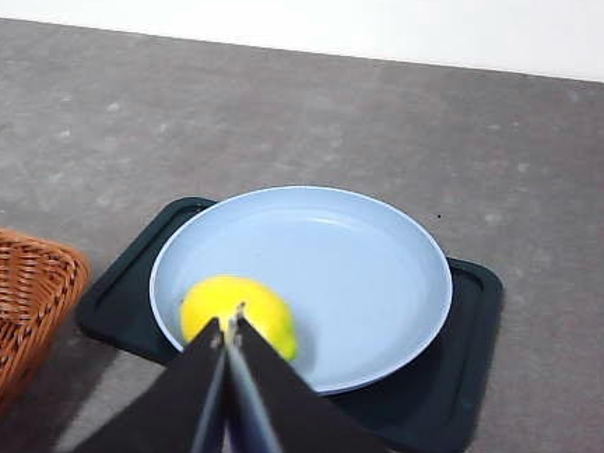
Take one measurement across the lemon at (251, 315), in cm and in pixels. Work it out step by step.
Real span ≈ 7.2 cm
Edge pixels: (180, 304), (292, 322)
Span in pixels = √((292 - 180)² + (322 - 304)²) = 113 px
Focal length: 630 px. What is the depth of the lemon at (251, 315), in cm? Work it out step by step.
Distance from the camera = focal length · real span / span in pixels = 630 · 7.2 / 113 = 40.1 cm
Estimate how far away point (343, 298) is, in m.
0.43
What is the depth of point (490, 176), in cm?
55.0
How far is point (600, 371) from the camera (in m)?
0.38
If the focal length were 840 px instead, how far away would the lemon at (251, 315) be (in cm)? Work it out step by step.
Distance from the camera = focal length · real span / span in pixels = 840 · 7.2 / 113 = 53.5 cm
